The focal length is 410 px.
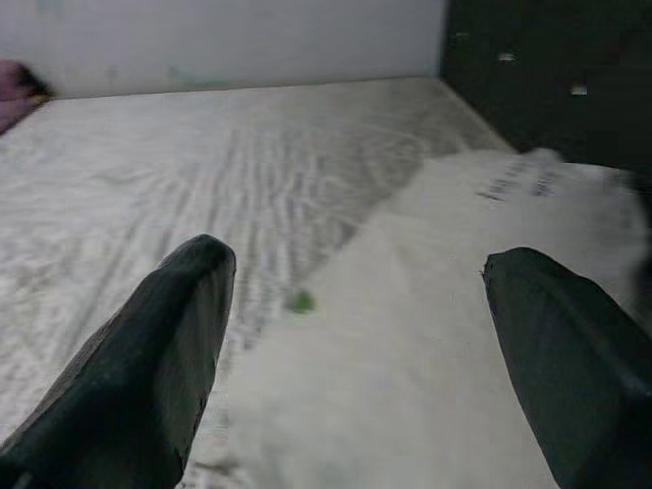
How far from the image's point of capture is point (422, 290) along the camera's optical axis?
0.37 meters

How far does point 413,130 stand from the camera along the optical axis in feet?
3.29

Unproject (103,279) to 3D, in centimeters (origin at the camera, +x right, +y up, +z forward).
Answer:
(-33.6, -5.8, 62.9)

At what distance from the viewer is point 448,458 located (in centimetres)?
27.5

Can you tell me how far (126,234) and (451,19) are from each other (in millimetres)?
1037

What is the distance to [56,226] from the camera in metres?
0.75

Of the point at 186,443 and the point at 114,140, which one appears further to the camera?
the point at 114,140

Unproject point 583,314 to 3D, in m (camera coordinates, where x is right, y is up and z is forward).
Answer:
(0.043, -0.012, 0.069)

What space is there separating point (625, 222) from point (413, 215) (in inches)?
9.99

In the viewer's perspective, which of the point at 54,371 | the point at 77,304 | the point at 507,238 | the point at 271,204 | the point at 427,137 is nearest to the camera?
the point at 507,238

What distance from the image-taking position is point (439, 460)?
27.6 centimetres

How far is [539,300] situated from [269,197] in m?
0.74

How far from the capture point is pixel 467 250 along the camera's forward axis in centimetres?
40.6

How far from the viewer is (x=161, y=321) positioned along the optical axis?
65 mm

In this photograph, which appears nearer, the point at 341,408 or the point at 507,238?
the point at 341,408

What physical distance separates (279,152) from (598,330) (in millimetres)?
914

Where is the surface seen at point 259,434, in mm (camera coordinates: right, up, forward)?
(-54, -157, 339)

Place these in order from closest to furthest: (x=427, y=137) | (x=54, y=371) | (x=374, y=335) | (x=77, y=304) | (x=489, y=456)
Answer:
(x=489, y=456), (x=374, y=335), (x=54, y=371), (x=77, y=304), (x=427, y=137)

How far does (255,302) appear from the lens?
58.1 centimetres

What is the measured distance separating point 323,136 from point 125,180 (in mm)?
452

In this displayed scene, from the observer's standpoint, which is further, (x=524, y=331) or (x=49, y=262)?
(x=49, y=262)

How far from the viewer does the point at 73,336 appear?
542 millimetres

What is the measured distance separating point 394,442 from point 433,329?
9.3cm
